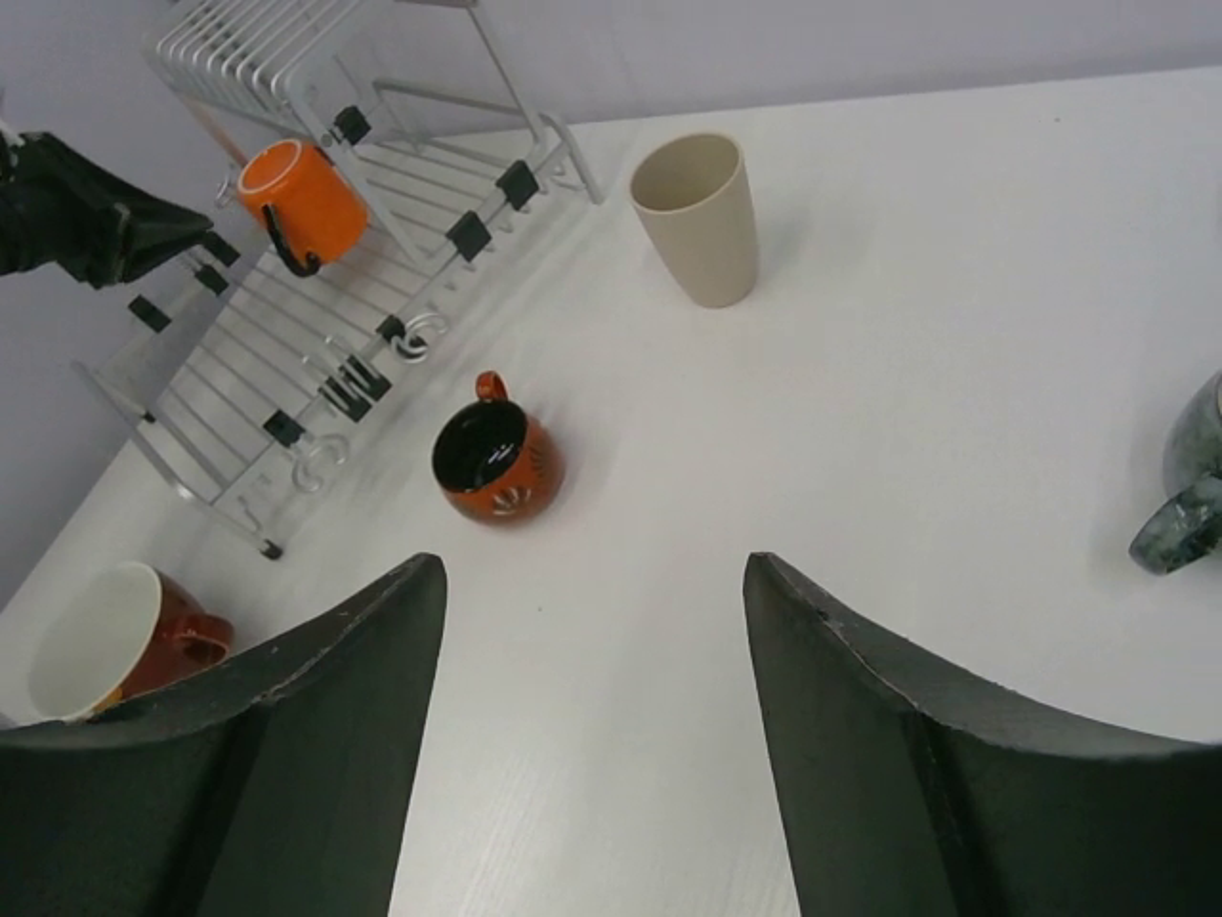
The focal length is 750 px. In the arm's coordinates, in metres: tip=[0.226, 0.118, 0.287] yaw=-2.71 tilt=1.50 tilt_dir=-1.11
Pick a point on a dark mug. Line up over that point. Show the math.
Dark mug: at (1180, 533)
Going straight down, the gripper lands at: (803, 818)
Offset right in the picture ~ 0.177 m
Offset up in the picture ~ 0.081 m
Picture right, in the arm's axes = (cos(yaw), sin(yaw)) = (cos(-2.71), sin(-2.71)) = (-0.908, -0.418)
Picture up, in the arm's axes = (-sin(yaw), cos(yaw)) = (0.418, -0.908)
Move = offset right * picture right + offset up * picture up = 0.177 * (-0.908, -0.418) + 0.081 * (0.418, -0.908) = (-0.127, -0.148) m
New position = tip + move = (0.226, 0.118) + (-0.127, -0.148) = (0.099, -0.030) m
Length of the move = sqrt((-0.127)**2 + (-0.148)**2) = 0.195 m
Lined up already (within 0.02 m)? 0.195 >= 0.02, so no
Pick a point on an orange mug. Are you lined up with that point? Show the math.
Orange mug: at (493, 488)
Going straight down, the gripper lands at: (803, 818)
Offset right in the picture ~ -0.155 m
Offset up in the picture ~ 0.194 m
Picture right, in the arm's axes = (cos(yaw), sin(yaw)) = (cos(-2.71), sin(-2.71)) = (-0.908, -0.418)
Picture up, in the arm's axes = (-sin(yaw), cos(yaw)) = (0.418, -0.908)
Move = offset right * picture right + offset up * picture up = -0.155 * (-0.908, -0.418) + 0.194 * (0.418, -0.908) = (0.222, -0.111) m
New position = tip + move = (0.226, 0.118) + (0.222, -0.111) = (0.448, 0.007) m
Length of the move = sqrt(0.222**2 + (-0.111)**2) = 0.248 m
Lined up (within 0.02 m)? 0.248 >= 0.02, so no
